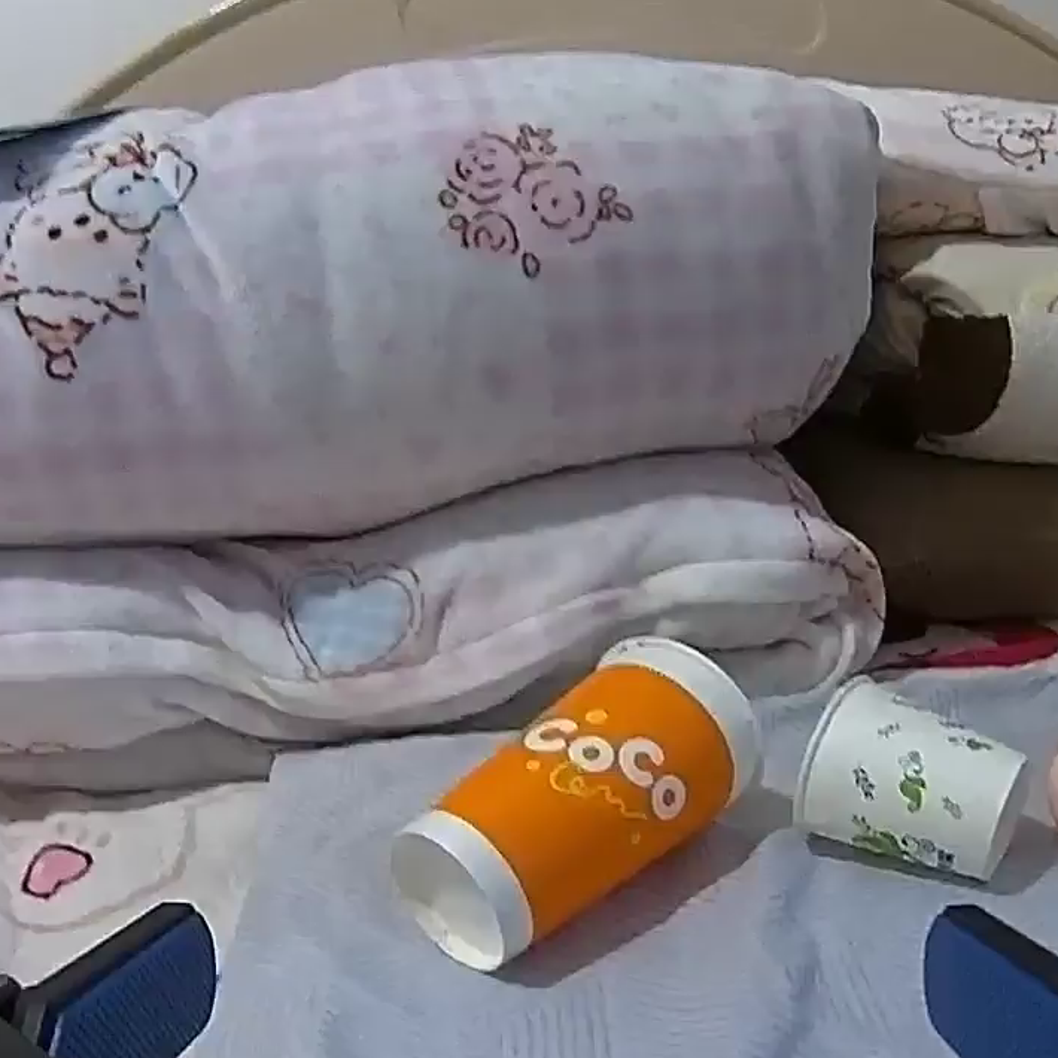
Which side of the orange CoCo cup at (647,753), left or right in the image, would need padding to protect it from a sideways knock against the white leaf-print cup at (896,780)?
Right
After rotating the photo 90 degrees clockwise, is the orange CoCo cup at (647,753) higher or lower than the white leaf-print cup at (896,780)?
Higher
